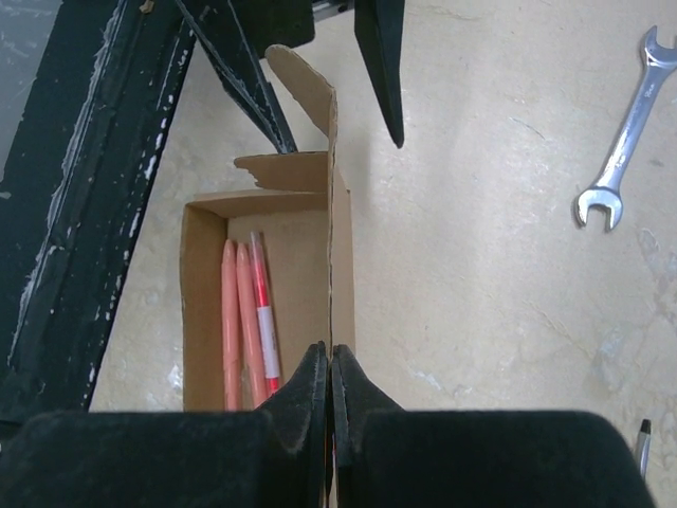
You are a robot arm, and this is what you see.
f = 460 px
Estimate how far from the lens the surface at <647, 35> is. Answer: Estimated at 35.7 cm.
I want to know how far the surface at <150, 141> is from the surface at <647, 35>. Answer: 39.5 cm or so.
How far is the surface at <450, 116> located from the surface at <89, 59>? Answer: I get 28.6 cm.
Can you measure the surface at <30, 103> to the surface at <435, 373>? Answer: I get 37.1 cm.
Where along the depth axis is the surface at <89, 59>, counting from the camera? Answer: Looks like 36.0 cm.
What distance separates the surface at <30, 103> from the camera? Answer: Looks like 35.6 cm.
